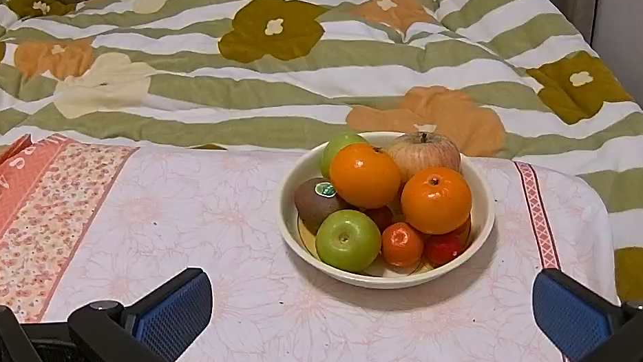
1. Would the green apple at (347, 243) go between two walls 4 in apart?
yes
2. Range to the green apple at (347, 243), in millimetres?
402 mm
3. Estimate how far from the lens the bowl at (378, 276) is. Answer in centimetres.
42.9 cm
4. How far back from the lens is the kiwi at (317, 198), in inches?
17.8 in
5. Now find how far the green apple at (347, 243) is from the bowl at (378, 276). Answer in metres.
0.050 m
